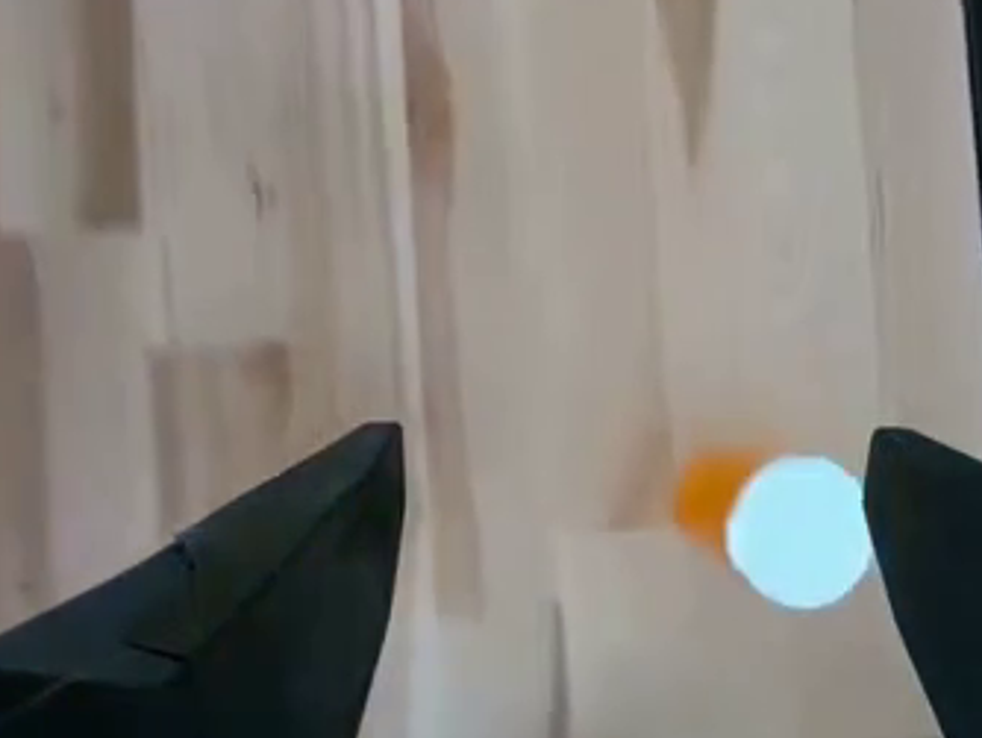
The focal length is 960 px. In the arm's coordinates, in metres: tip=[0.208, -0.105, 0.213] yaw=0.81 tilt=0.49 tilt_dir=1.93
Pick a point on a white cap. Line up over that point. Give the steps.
White cap: at (801, 551)
Where the gripper would land: (449, 422)
Offset right in the picture ≈ 0.107 m
Offset up in the picture ≈ -0.041 m
Picture right, in the arm's axes = (cos(yaw), sin(yaw)) = (cos(0.81), sin(0.81)) = (0.689, 0.724)
Picture up, in the arm's axes = (-sin(yaw), cos(yaw)) = (-0.724, 0.689)
Move = offset right × picture right + offset up × picture up = 0.107 × (0.689, 0.724) + (-0.041) × (-0.724, 0.689) = (0.103, 0.049) m
Target = tip + move = (0.208, -0.105) + (0.103, 0.049) = (0.311, -0.056) m
Distance to move = √(0.103² + 0.049²) = 0.114 m
Lined up before moving (within 0.02 m)? 0.114 ≥ 0.02, so no
